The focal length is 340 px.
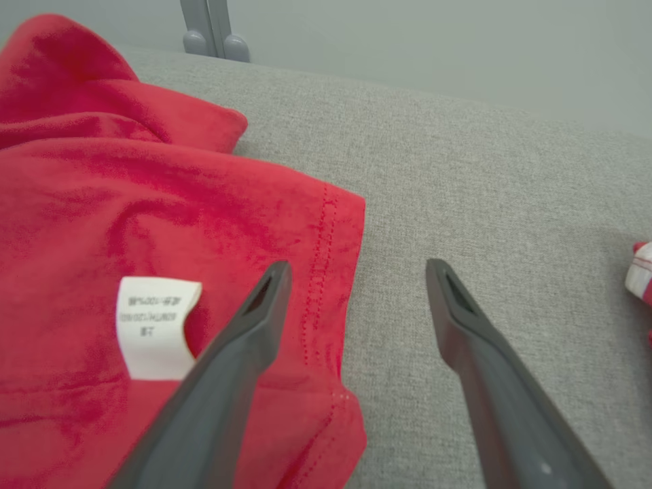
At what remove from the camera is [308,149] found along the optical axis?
0.204 metres

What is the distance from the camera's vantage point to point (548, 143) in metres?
0.242

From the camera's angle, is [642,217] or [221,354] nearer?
[221,354]

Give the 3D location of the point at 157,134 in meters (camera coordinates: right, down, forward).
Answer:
(-0.072, -0.047, 0.147)

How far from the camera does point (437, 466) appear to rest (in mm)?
115

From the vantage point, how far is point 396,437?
119 millimetres

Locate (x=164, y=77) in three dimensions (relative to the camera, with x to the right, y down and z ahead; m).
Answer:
(-0.117, -0.121, 0.244)

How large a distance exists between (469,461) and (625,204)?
20.1cm

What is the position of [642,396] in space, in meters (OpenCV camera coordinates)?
(0.137, 0.067, 0.133)

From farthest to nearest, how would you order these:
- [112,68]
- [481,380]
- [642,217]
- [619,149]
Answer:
1. [619,149]
2. [642,217]
3. [112,68]
4. [481,380]

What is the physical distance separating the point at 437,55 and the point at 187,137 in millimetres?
510

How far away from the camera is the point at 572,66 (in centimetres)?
50.0

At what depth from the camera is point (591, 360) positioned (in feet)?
0.462

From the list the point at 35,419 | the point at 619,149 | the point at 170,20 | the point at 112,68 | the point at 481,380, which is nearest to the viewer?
the point at 481,380

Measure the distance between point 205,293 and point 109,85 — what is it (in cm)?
11.1

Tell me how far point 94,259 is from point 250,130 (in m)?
0.134

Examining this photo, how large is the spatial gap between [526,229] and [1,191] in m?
0.223

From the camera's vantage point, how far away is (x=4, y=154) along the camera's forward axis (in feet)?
0.336

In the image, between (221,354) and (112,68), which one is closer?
(221,354)

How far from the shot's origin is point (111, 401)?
10.0 cm

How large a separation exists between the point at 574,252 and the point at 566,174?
0.239 ft

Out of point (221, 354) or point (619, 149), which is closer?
point (221, 354)

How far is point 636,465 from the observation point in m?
0.118
